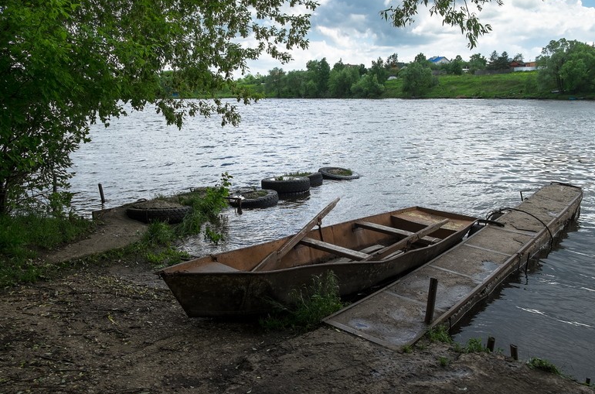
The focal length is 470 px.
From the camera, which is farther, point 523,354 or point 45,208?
point 45,208

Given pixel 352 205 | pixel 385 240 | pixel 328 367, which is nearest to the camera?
pixel 328 367

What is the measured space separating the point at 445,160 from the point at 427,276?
18911 mm

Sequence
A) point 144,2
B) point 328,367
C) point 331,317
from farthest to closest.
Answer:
point 144,2 → point 331,317 → point 328,367

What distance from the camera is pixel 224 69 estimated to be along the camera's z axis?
1262cm

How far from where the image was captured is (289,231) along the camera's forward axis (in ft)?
42.0

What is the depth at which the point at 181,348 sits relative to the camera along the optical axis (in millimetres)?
5705

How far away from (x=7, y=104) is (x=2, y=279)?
2701 millimetres

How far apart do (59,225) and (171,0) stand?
219 inches

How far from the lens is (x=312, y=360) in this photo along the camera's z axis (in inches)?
211

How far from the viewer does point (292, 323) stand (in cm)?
642

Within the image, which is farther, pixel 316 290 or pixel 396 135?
pixel 396 135

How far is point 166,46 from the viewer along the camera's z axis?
10.6 metres

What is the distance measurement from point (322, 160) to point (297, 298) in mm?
20476

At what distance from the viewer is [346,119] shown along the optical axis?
56.3 meters

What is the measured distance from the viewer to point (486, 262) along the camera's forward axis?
29.6 ft

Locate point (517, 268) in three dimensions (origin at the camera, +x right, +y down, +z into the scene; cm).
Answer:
(448, 145, 949)

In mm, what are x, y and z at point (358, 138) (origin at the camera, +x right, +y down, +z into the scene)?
(4836, -4563, 36665)

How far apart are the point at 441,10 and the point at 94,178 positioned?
1918cm

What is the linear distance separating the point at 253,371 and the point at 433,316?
2.84 meters

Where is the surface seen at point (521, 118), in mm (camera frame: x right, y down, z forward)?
(23551, -8215, 49102)

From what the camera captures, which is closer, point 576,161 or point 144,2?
point 144,2

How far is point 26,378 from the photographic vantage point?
4.73 m
